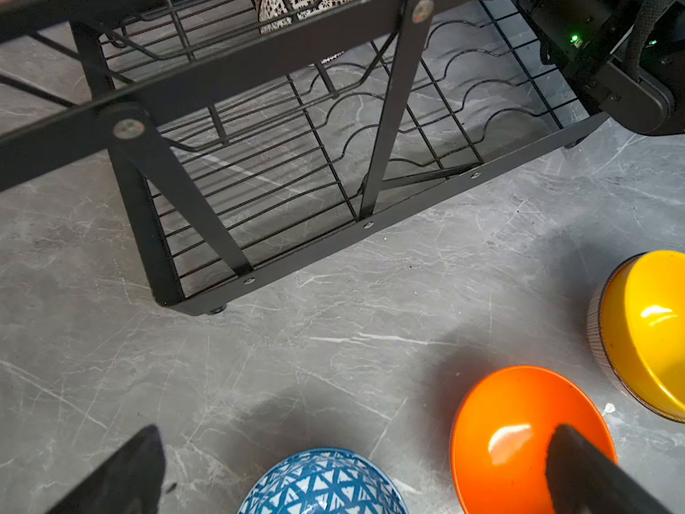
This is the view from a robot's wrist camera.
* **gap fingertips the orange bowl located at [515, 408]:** 244mm.
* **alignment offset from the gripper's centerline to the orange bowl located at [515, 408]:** Right 116mm; down 160mm.
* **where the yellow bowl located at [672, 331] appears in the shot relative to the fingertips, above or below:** Above.
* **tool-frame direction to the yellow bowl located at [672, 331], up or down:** Down.
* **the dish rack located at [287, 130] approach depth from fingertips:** 314mm.
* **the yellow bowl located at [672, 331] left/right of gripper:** Right.
